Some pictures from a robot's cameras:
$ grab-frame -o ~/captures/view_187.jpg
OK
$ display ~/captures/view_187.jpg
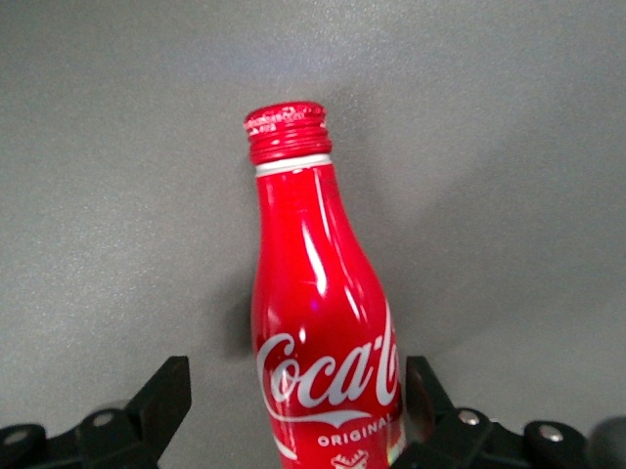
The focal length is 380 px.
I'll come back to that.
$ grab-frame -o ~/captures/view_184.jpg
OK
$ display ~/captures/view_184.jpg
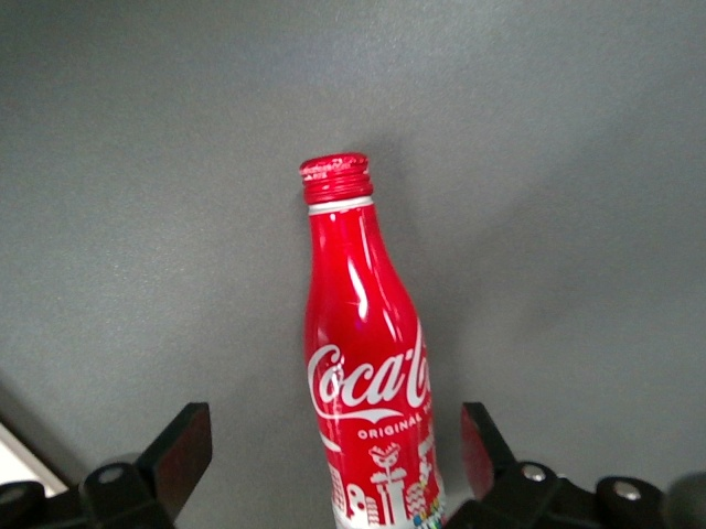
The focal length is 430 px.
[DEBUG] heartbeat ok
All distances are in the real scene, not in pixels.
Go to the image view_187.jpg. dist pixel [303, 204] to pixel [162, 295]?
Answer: 8.5 cm
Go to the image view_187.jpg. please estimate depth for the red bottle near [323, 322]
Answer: 11.1 cm
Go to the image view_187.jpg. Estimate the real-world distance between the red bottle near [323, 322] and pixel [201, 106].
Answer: 10.0 cm
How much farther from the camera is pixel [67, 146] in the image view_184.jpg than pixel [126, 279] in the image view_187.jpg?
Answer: 3.2 cm
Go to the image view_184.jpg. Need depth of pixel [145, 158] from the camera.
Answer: 19.4 cm
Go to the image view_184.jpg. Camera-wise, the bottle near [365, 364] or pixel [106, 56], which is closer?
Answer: the bottle near [365, 364]
